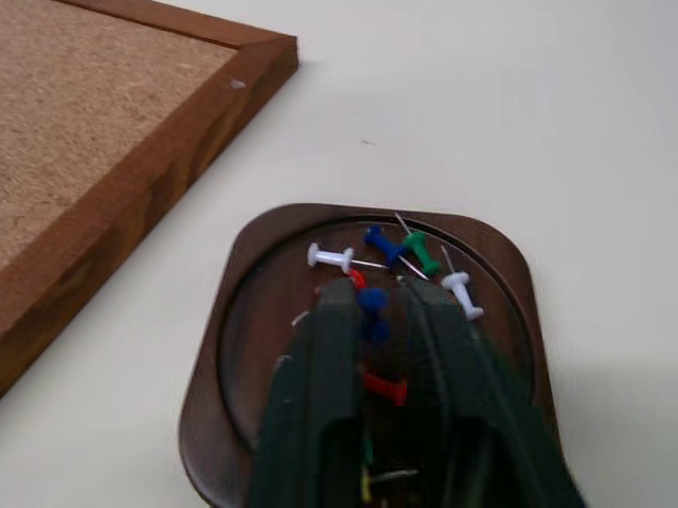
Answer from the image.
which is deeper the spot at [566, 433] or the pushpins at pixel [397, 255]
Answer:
The pushpins at pixel [397, 255], by depth.
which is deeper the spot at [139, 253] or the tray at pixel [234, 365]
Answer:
The spot at [139, 253], by depth.
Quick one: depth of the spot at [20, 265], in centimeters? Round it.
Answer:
Around 12 centimeters.
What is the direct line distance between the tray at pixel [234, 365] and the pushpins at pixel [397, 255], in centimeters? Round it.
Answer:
Best guess: 6 centimeters.
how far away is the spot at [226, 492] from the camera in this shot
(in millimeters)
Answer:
Roughly 100 millimeters.
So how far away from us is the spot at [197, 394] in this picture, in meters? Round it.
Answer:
Depth: 0.11 meters.
